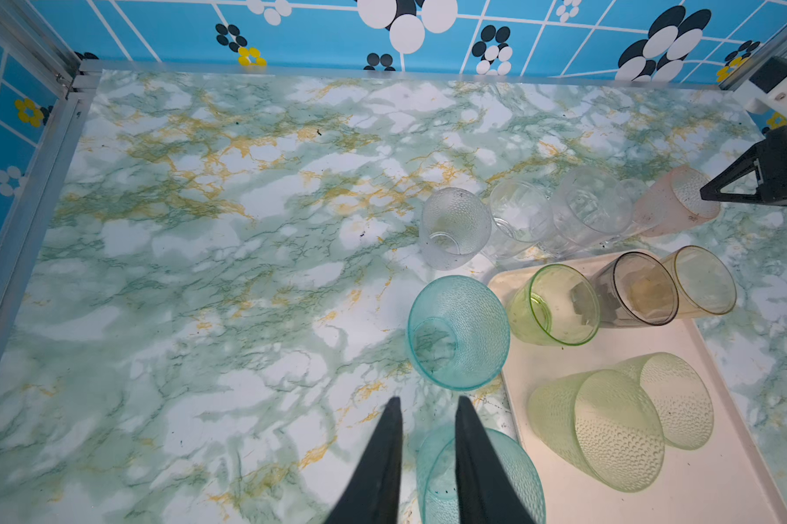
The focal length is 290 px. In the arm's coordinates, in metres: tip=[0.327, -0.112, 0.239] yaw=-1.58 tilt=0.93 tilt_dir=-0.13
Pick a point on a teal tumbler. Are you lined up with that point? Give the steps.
Teal tumbler: pixel (457, 330)
Going straight down, the gripper lands at: (385, 401)
Offset right in the picture: about 0.073 m
Offset up in the picture: about 0.066 m
Picture right, in the arm's axes = (cos(yaw), sin(yaw)) = (cos(-1.58), sin(-1.58)) = (-0.009, -1.000)
Picture up, in the arm's axes = (-sin(yaw), cos(yaw)) = (1.000, -0.009)
Move = offset right * picture right + offset up * picture up = 0.073 * (-0.009, -1.000) + 0.066 * (1.000, -0.009) = (0.065, -0.074) m
Target = tip + move = (0.327, -0.112) + (0.065, -0.074) = (0.392, -0.186) m
Length of the move = sqrt(0.065^2 + (-0.074)^2) = 0.098 m
Lined up (within 0.02 m)? 0.098 >= 0.02, so no
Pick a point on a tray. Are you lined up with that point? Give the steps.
Tray: pixel (713, 485)
Going straight down, the gripper lands at: (385, 401)
Offset right in the picture: about 0.350 m
Offset up in the picture: about -0.078 m
Picture right, in the arm's axes = (cos(yaw), sin(yaw)) = (cos(-1.58), sin(-1.58)) = (-0.009, -1.000)
Picture up, in the arm's axes = (-sin(yaw), cos(yaw)) = (1.000, -0.009)
Move = offset right * picture right + offset up * picture up = 0.350 * (-0.009, -1.000) + (-0.078) * (1.000, -0.009) = (-0.081, -0.349) m
Target = tip + move = (0.327, -0.112) + (-0.081, -0.349) = (0.246, -0.461) m
Length of the move = sqrt((-0.081)^2 + (-0.349)^2) = 0.358 m
Lined up (within 0.02 m)? 0.358 >= 0.02, so no
